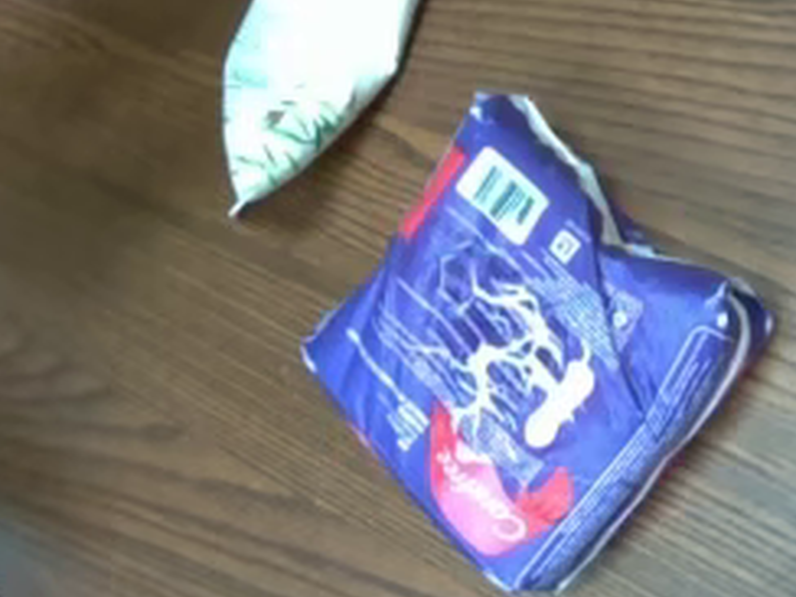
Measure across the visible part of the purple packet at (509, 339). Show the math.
True size: about 12.2 cm
Edges: (393, 240), (661, 469)
Apparent size = sqrt((661 - 393)^2 + (469 - 240)^2) = 353 px
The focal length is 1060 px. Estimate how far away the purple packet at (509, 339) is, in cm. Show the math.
Distance from the camera = focal length * true size / apparent size = 1060 * 12.2 / 353 = 36.6 cm
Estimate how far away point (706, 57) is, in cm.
40.1
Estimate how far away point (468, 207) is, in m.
0.364
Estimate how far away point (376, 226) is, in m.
0.452
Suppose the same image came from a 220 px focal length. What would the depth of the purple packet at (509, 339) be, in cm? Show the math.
Distance from the camera = focal length * true size / apparent size = 220 * 12.2 / 353 = 7.6 cm
